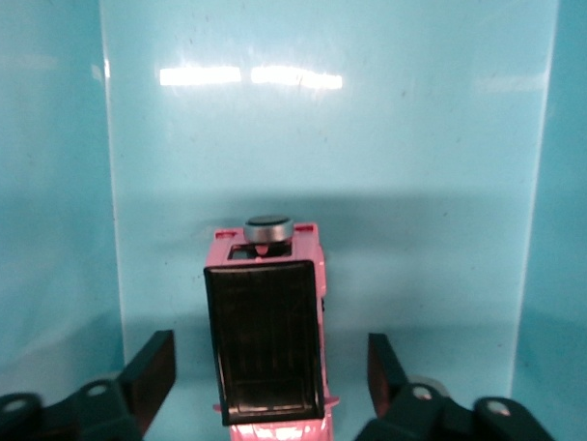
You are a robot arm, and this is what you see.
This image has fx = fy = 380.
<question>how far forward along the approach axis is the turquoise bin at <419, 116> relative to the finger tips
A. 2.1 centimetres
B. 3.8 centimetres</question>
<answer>B.</answer>
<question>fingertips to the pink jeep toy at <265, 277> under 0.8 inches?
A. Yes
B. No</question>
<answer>B.</answer>
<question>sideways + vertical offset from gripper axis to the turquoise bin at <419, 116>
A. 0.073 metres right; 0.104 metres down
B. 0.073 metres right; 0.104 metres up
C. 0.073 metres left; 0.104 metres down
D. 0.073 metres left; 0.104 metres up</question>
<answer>B.</answer>
